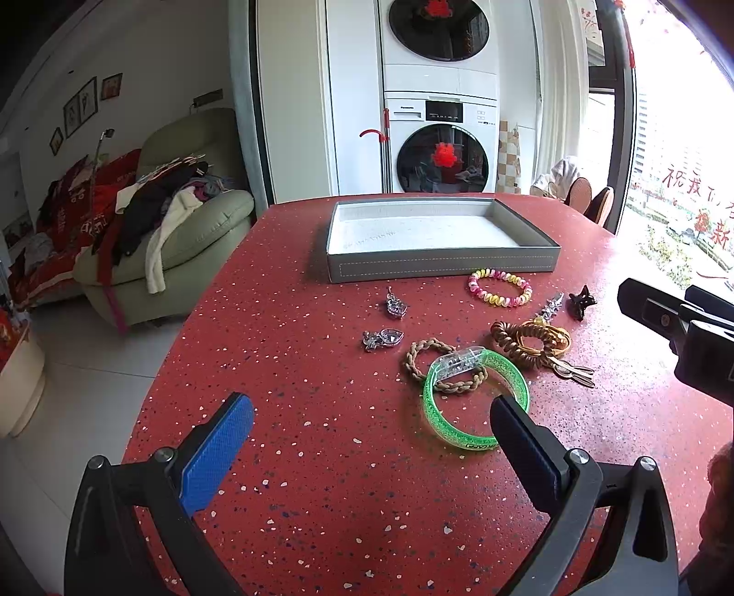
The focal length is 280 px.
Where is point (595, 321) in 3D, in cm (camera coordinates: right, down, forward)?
(24.2, 0.8, 23.5)

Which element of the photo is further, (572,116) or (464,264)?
(572,116)

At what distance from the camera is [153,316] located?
0.989 m

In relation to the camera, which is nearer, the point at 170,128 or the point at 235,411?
the point at 235,411

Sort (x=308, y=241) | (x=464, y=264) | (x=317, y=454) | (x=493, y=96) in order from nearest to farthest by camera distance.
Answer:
(x=317, y=454) < (x=464, y=264) < (x=308, y=241) < (x=493, y=96)

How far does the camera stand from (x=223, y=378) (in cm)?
21.1

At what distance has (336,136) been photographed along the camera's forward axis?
1224mm

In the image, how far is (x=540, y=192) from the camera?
101.0 centimetres

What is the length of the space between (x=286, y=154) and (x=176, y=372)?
108.3 centimetres

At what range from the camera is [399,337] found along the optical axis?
23.0 centimetres

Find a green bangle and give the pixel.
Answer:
(475, 397)

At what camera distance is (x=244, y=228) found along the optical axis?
105.0 cm

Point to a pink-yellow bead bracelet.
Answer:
(500,288)

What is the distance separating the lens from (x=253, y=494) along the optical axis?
13.5cm

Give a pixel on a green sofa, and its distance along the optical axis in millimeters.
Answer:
(184, 234), 845 millimeters

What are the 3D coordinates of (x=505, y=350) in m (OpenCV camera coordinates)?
(0.106, 0.029, 0.205)

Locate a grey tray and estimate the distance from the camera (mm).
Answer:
(441,268), 302 mm

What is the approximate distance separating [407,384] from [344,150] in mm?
1402

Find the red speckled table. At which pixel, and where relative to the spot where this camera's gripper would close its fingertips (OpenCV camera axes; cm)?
(321,459), offset (-3.0, 5.4, 2.5)

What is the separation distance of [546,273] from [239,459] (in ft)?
1.239

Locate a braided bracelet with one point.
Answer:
(415, 362)

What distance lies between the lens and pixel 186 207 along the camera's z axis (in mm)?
909

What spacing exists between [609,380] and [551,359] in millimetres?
66
